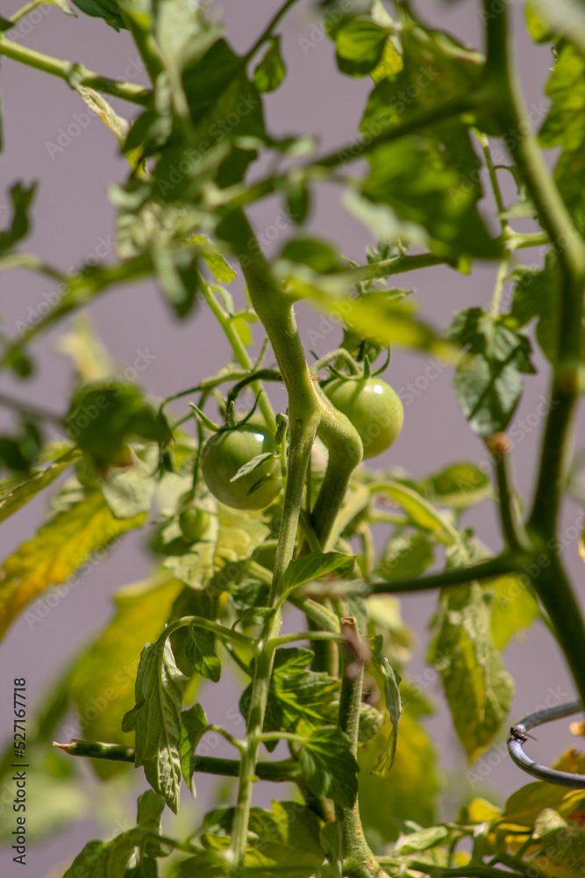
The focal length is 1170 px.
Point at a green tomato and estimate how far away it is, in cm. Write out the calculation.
Position in the image: (234, 458)
Opposite edges: (229, 429), (253, 508)
Size in the image = √((253 - 229)² + (508 - 429)²) = 83 px
Actual size ≈ 4.2 cm
Distance from the camera = focal length · actual size / size in the image = 1170 · 4.2 / 83 = 59.2 cm
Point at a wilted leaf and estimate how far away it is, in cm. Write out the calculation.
Position in the image: (159, 720)
Opposite edges: (155, 643), (174, 811)
Size in the image = √((174 - 155)² + (811 - 643)²) = 169 px
Actual size ≈ 7.6 cm
Distance from the camera = focal length · actual size / size in the image = 1170 · 7.6 / 169 = 52.6 cm
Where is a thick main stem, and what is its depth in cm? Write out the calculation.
Position in the image: (296, 484)
Opposite edges: (238, 866), (247, 220)
Size in the image = √((247 - 238)² + (866 - 220)²) = 646 px
Actual size ≈ 27.6 cm
Distance from the camera = focal length · actual size / size in the image = 1170 · 27.6 / 646 = 50.0 cm
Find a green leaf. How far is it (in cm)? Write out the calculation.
Position in the image: (471, 663)
Opposite edges: (455, 545), (476, 758)
Size in the image = √((476 - 455)² + (758 - 545)²) = 214 px
Actual size ≈ 12.6 cm
Distance from the camera = focal length · actual size / size in the image = 1170 · 12.6 / 214 = 68.9 cm
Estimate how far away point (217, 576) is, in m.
0.629
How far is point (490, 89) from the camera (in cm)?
40.2
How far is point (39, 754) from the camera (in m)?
0.881
